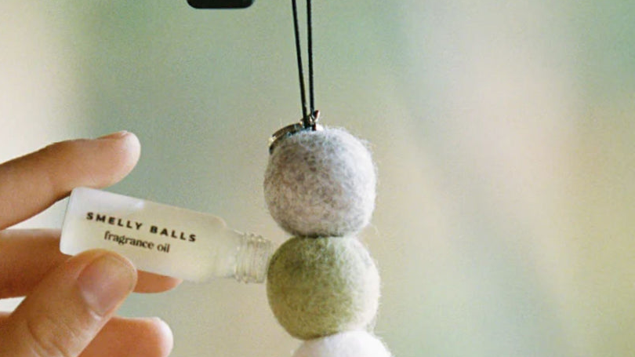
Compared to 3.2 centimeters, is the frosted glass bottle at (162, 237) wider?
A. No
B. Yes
A.
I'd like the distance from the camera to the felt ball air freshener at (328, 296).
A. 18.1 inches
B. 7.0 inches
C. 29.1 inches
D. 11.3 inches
D.
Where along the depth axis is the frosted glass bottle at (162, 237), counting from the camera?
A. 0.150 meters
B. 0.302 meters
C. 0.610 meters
B.
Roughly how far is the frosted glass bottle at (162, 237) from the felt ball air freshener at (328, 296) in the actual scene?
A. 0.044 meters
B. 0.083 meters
A.
